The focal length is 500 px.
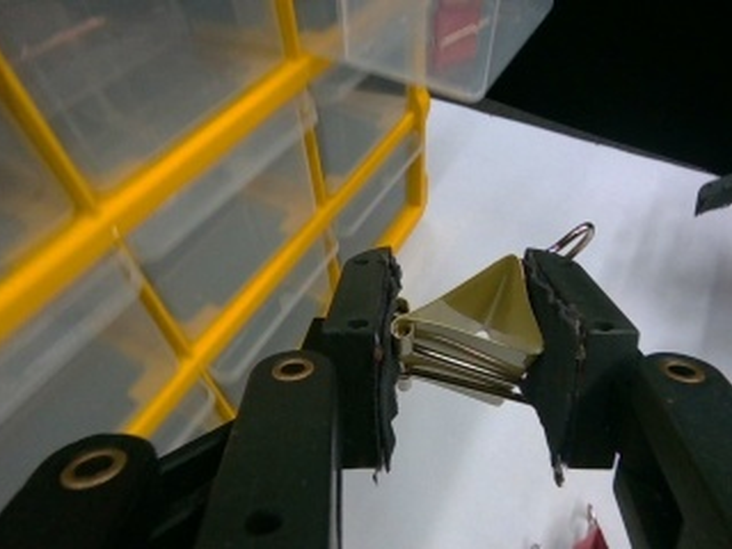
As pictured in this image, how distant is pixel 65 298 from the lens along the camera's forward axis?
0.176m

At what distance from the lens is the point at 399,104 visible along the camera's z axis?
1.176 feet

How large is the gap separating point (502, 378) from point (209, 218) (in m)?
0.174

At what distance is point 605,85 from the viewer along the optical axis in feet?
3.826

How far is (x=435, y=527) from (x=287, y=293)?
0.171 m

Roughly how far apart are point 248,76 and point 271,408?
0.192 metres

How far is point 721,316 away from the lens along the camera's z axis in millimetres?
385

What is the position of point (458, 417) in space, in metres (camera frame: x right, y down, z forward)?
(0.066, 0.102, 0.348)

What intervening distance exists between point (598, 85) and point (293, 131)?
1.178m

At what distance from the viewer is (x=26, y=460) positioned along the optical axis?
0.191 metres

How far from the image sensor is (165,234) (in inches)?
7.98

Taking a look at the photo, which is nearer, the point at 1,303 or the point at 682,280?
the point at 1,303

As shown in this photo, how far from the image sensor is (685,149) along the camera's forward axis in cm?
118.6

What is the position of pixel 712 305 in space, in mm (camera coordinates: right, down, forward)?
(293, 26, 393)

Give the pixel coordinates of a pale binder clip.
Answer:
(476, 328)

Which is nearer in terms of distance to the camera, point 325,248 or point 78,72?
point 78,72

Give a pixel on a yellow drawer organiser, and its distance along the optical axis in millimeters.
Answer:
(99, 216), 181 millimeters

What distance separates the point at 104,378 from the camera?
0.689ft

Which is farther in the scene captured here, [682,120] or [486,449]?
[682,120]
